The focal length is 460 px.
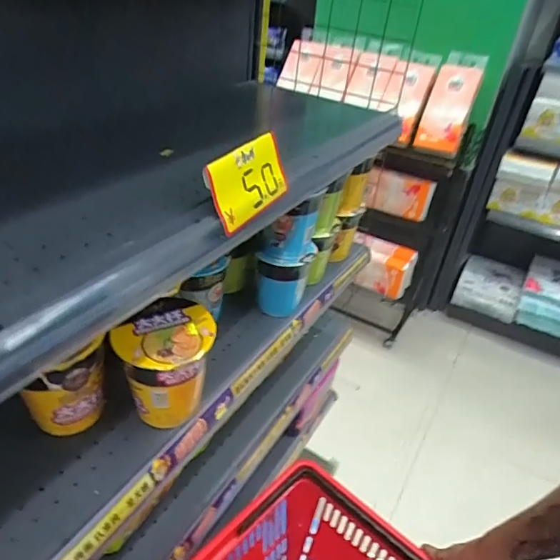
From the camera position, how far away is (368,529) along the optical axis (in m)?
0.70

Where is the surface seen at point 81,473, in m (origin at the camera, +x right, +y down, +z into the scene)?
(-0.230, 0.224, 0.539)

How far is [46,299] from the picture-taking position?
1.184ft

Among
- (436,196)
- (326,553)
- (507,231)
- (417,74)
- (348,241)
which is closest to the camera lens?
(326,553)

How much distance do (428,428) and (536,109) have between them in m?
1.33

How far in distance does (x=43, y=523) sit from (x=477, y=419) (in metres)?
1.98

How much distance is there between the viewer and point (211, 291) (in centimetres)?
72.5

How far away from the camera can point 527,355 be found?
2107 mm

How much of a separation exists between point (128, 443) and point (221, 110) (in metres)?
0.75

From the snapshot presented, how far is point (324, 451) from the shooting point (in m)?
1.89

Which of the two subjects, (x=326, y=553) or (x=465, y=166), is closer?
(x=326, y=553)

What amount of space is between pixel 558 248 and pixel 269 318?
1755mm

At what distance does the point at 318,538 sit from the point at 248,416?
0.25 meters

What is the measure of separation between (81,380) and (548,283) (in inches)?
77.85

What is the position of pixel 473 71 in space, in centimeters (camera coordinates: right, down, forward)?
(63.3, -68.2, 151.9)

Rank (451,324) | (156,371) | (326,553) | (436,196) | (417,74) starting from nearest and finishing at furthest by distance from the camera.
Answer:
1. (156,371)
2. (326,553)
3. (417,74)
4. (436,196)
5. (451,324)

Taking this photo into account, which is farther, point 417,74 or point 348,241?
point 417,74

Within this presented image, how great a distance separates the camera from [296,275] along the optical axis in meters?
0.72

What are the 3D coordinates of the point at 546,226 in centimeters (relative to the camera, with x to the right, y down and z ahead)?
(110.1, -22.0, 191.7)

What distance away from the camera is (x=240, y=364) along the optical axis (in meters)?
0.72

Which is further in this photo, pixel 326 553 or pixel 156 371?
pixel 326 553

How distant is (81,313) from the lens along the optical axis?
36.9 cm

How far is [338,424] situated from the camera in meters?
1.93
